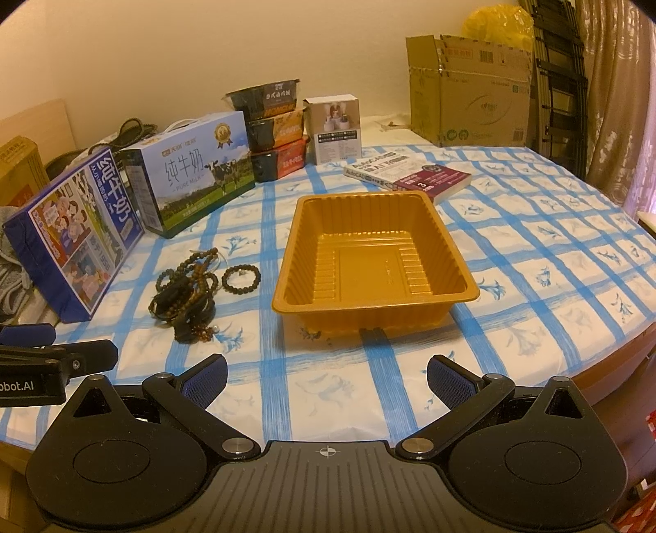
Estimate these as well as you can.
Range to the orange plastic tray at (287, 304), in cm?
30.6
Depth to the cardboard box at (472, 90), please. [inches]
30.1
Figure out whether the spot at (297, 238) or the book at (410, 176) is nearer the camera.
spot at (297, 238)
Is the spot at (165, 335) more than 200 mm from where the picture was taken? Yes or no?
yes
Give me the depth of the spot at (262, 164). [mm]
709
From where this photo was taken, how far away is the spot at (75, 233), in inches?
14.8
